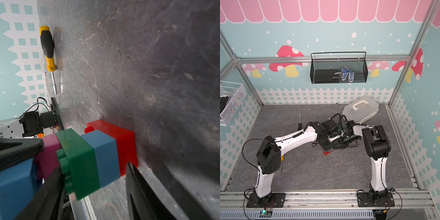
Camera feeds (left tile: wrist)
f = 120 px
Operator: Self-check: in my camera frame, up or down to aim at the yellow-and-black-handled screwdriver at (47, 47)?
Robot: Up from the camera's view.
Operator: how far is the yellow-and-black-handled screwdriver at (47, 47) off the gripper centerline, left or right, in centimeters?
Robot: Just about 12.3cm left.
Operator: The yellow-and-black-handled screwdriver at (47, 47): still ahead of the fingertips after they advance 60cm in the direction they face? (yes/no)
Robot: no
